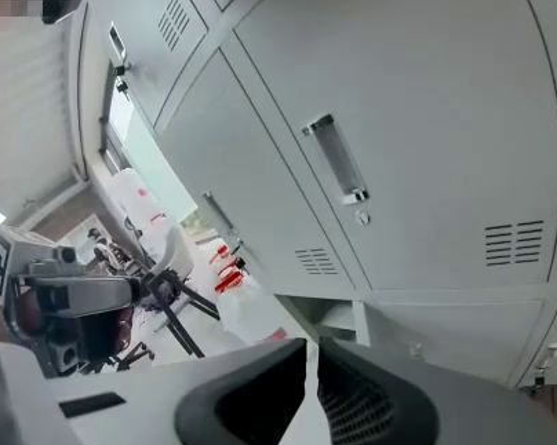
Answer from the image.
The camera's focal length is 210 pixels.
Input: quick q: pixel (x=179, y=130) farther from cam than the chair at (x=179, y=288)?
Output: No.
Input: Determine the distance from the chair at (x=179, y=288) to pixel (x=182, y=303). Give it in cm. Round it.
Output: It comes to 10 cm.
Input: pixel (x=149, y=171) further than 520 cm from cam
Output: No.
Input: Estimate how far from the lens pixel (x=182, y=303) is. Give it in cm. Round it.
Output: Somewhere near 106 cm.
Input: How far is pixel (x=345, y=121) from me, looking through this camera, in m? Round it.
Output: Around 0.20 m.
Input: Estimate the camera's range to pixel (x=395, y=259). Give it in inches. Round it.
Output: Roughly 10 in.
